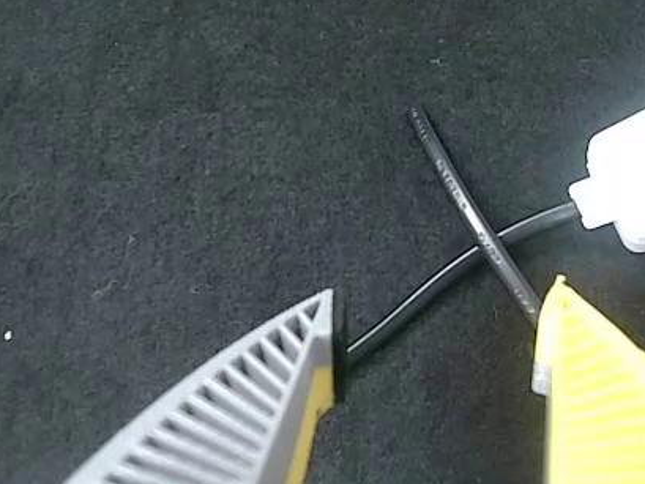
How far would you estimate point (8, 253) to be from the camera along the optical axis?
208mm

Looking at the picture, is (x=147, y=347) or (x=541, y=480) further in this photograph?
(x=147, y=347)

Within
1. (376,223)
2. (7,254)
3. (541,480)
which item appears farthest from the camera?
(7,254)

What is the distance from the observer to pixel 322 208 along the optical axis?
0.625 ft

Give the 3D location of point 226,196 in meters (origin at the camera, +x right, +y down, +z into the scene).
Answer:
(-0.026, -0.013, 0.198)

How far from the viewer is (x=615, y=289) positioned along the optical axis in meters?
0.167

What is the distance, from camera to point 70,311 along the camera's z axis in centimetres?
19.8

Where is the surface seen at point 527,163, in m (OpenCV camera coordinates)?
(0.053, -0.020, 0.182)

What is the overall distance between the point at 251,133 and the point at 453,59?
0.198ft

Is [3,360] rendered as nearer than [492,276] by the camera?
No

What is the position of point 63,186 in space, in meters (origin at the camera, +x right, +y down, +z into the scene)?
(-0.073, -0.016, 0.210)

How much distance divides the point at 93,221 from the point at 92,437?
0.187ft

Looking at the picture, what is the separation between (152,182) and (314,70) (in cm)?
5.6

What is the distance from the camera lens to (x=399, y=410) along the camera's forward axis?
17.0 centimetres

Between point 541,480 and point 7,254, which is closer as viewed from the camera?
point 541,480

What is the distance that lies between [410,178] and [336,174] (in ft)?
0.066

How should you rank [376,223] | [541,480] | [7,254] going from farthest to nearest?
[7,254]
[376,223]
[541,480]

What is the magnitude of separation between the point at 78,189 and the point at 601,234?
14.3 centimetres

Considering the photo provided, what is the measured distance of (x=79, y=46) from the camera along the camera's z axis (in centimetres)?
22.6

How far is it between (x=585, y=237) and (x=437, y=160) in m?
0.042

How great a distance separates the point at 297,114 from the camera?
201 millimetres

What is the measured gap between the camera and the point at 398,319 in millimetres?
176

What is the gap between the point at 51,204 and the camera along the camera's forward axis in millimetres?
210
